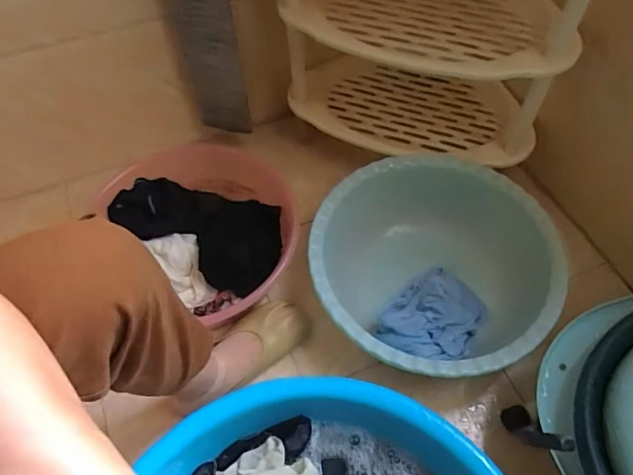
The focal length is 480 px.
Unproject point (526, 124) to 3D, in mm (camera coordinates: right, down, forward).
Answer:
(352, -190, 806)

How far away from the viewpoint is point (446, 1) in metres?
0.853

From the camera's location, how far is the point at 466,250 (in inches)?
32.64

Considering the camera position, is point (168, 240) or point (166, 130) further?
point (166, 130)

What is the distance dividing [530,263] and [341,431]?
0.412 metres

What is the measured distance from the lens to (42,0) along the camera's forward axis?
72.4 cm

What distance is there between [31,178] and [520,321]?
0.930m

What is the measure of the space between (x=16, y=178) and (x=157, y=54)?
372 millimetres

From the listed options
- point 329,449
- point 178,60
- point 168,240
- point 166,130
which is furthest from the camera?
point 166,130

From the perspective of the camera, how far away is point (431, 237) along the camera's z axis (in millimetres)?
844

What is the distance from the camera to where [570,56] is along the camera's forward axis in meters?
0.671

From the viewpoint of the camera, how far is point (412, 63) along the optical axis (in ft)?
2.463

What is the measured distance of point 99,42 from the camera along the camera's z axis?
0.792m

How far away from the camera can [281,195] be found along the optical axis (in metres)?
0.889

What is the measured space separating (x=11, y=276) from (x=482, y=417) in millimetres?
652

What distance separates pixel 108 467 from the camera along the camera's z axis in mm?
268

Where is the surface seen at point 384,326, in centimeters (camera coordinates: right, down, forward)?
(10.2, 13.3, 72.1)

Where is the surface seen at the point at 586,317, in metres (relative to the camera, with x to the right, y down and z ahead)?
(0.349, 0.104, 0.620)

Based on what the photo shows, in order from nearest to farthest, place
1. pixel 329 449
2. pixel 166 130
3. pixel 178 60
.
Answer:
pixel 329 449
pixel 178 60
pixel 166 130

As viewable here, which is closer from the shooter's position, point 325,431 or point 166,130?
point 325,431

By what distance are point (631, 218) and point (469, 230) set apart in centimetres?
26.4

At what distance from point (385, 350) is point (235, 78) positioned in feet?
1.823

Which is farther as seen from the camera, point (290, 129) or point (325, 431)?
point (290, 129)
